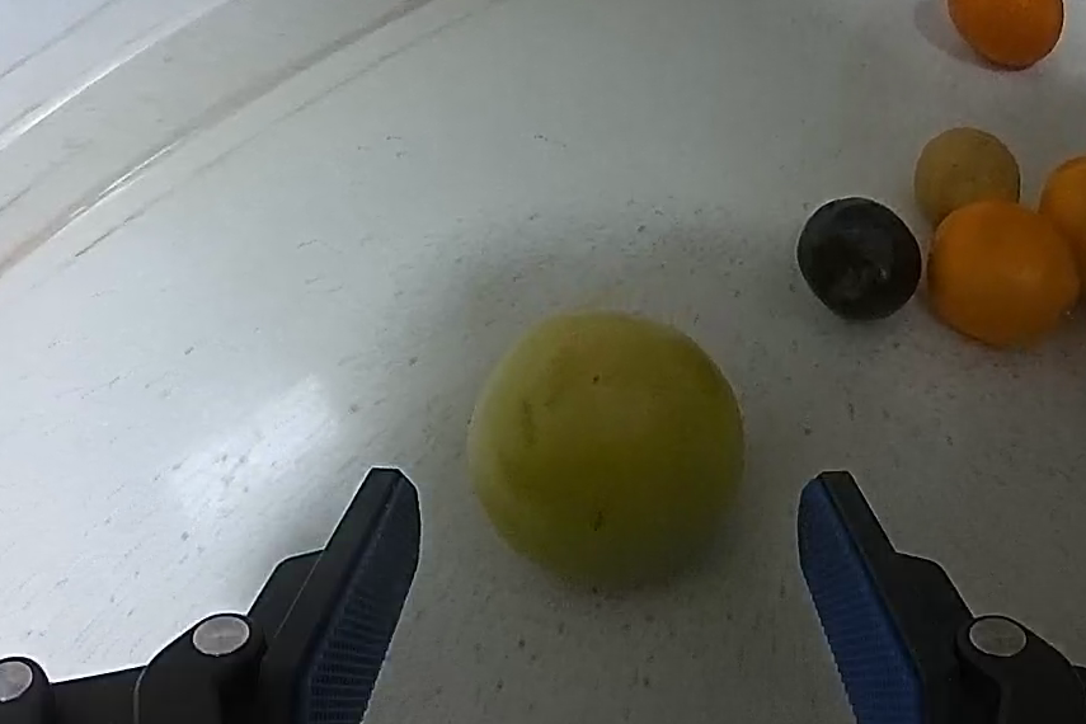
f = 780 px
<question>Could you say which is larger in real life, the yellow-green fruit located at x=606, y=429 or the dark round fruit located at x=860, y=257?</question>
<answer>The yellow-green fruit</answer>
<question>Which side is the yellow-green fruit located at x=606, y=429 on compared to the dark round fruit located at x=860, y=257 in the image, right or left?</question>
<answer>Left</answer>
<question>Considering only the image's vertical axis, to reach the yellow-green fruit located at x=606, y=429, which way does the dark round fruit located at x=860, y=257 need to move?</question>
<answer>Down</answer>
